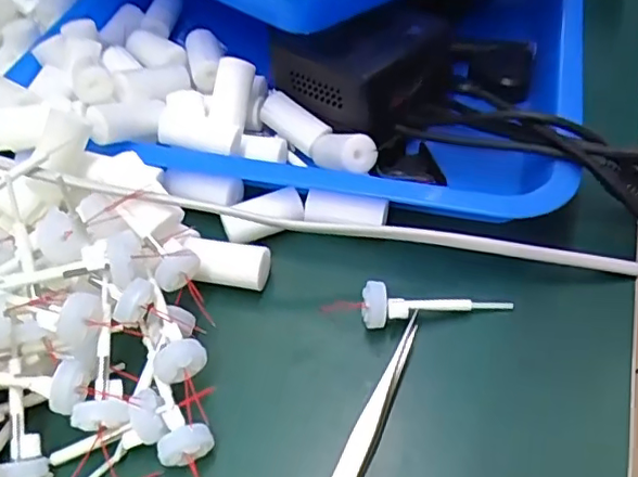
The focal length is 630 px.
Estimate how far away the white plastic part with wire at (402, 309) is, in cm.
28.3
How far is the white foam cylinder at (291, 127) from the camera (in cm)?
35.6
